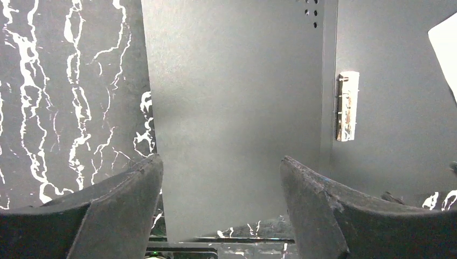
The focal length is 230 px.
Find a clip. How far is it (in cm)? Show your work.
Position in the image: (347, 106)
Edge pixels: (346, 141), (348, 71)
Size in pixels = sqrt((348 - 346)^2 + (141 - 71)^2) = 70 px
True size: about 10.2 cm
Depth = focal length * true size / size in pixels = 230 * 10.2 / 70 = 33.5 cm
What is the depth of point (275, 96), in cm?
32.9
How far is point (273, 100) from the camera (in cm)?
33.0
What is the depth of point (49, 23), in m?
0.284
